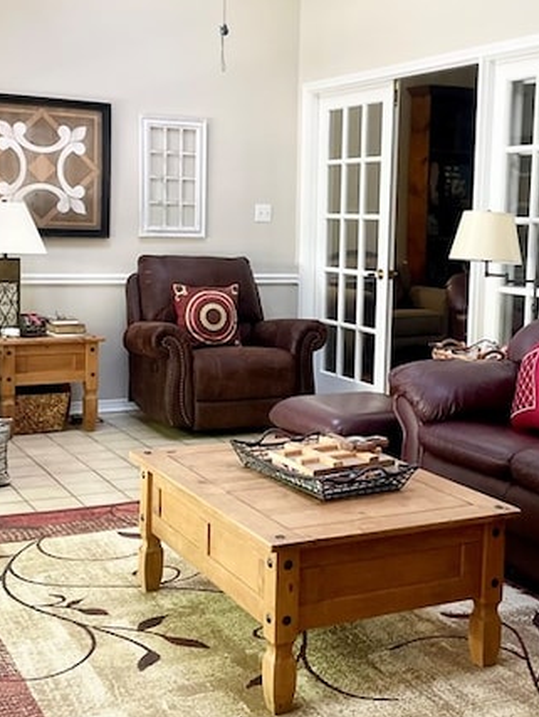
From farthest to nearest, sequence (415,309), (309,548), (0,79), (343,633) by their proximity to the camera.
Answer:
(415,309) > (0,79) > (343,633) > (309,548)

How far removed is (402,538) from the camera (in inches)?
101

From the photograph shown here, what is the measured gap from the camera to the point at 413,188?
837 centimetres

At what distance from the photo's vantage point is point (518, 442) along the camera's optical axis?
3.49 meters

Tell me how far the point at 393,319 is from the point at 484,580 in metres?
3.60

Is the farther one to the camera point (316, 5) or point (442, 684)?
point (316, 5)

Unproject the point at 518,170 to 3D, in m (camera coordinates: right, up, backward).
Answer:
(1.21, 0.91, -4.86)

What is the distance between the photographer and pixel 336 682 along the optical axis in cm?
269

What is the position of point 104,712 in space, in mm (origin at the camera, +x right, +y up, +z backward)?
(-395, -855, -2527)

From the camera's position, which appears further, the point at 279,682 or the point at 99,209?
the point at 99,209

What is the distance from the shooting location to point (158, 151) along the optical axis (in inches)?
249

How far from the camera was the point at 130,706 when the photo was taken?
101 inches

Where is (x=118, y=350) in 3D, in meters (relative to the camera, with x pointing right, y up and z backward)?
(-0.93, 0.05, -6.36)

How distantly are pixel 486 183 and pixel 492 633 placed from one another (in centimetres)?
276

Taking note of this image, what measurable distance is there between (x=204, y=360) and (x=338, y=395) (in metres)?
1.22

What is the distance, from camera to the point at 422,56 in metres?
5.38

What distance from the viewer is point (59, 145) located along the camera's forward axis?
6049mm

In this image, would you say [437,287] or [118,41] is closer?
[118,41]

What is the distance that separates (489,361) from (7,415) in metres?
2.74

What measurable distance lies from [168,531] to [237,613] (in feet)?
1.08

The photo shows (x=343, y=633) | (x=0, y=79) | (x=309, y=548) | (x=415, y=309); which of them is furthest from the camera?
(x=415, y=309)

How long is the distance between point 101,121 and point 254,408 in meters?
1.99

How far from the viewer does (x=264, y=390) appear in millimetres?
5650
